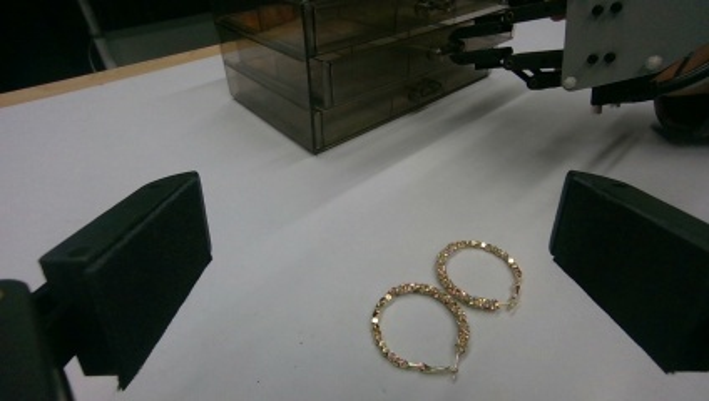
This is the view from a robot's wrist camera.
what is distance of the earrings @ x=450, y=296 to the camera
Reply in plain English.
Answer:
Along the camera's viewing axis, the earrings @ x=450, y=296 is 17.9cm out.
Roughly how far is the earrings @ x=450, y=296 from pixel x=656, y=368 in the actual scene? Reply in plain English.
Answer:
Straight-line distance, the earrings @ x=450, y=296 to pixel x=656, y=368: 8.9cm.
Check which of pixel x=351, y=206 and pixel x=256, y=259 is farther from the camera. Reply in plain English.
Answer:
Between pixel x=351, y=206 and pixel x=256, y=259, the one lying at greater depth is pixel x=351, y=206.
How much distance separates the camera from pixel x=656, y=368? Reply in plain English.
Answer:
The range from the camera to pixel x=656, y=368 is 15.4cm.
